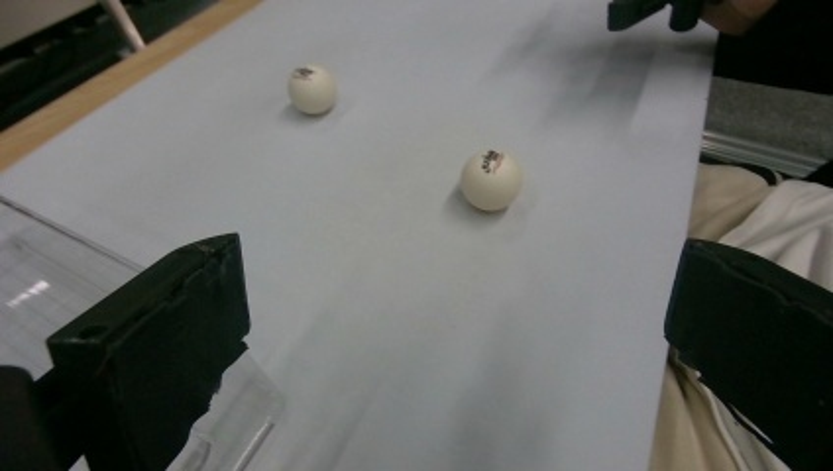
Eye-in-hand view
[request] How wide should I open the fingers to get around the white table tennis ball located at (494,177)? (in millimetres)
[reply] 38 mm
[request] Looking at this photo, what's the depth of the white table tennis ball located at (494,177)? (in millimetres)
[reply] 265 mm
